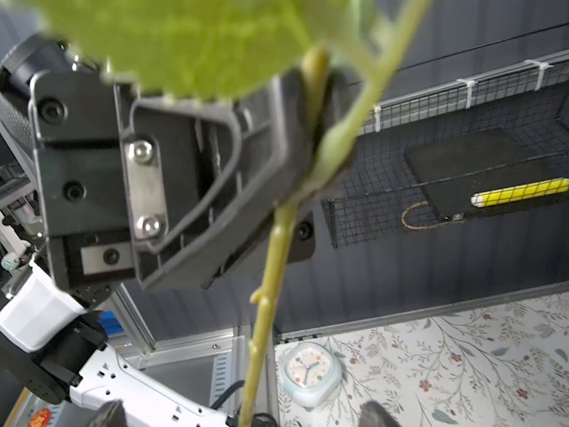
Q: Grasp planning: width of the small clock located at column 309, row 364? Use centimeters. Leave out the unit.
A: 9.8
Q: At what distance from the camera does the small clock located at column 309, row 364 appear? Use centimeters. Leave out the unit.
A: 58.5
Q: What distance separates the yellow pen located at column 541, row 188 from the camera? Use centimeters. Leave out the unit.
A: 38.5
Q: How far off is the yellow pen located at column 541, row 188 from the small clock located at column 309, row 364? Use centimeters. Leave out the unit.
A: 40.7
